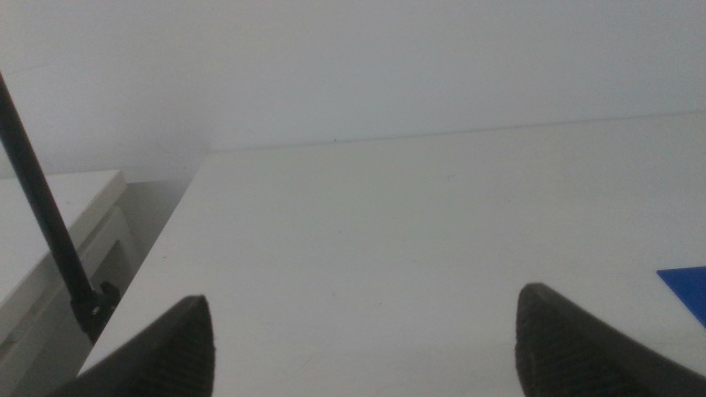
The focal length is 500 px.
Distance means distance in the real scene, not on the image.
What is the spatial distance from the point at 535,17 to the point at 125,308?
1.678 ft

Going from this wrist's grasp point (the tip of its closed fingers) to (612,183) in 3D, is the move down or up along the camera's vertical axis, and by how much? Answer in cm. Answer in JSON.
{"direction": "up", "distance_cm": 4.6}

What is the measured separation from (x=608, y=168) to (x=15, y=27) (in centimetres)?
67.3

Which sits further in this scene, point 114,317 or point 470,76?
point 470,76

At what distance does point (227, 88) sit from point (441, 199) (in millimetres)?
297

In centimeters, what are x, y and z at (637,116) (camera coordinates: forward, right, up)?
(62.1, 35.2, 10.2)

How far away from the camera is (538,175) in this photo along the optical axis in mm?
520

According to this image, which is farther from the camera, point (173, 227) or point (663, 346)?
point (173, 227)

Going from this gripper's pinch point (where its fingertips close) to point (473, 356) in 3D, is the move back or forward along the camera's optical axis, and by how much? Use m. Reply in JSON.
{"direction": "forward", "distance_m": 0.195}

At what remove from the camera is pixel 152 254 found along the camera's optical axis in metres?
0.462

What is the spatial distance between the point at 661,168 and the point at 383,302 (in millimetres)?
339

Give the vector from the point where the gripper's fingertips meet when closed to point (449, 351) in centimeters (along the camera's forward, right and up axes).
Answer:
(20.1, 5.8, -6.6)

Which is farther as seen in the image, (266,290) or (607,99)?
(607,99)

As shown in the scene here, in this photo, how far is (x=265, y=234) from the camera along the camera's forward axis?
18.47 inches

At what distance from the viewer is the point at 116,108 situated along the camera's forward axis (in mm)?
621

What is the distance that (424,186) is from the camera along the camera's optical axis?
523 millimetres

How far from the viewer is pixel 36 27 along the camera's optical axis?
0.572 m

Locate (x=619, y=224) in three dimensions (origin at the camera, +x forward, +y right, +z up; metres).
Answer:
(0.427, 0.227, -0.022)

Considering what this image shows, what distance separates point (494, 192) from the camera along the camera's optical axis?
1.635 ft

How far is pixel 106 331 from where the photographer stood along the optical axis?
374 millimetres

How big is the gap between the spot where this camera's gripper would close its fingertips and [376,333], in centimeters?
23.0

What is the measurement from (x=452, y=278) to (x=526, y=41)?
334 millimetres

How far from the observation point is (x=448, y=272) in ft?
1.282

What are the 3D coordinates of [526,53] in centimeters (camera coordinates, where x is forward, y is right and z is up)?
(58.5, 20.3, 16.9)

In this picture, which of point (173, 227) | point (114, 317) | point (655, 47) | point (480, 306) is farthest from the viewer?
point (655, 47)

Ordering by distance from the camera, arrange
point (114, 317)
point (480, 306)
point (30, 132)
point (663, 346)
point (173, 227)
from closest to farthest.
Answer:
1. point (663, 346)
2. point (480, 306)
3. point (114, 317)
4. point (173, 227)
5. point (30, 132)

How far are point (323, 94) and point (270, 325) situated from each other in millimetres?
334
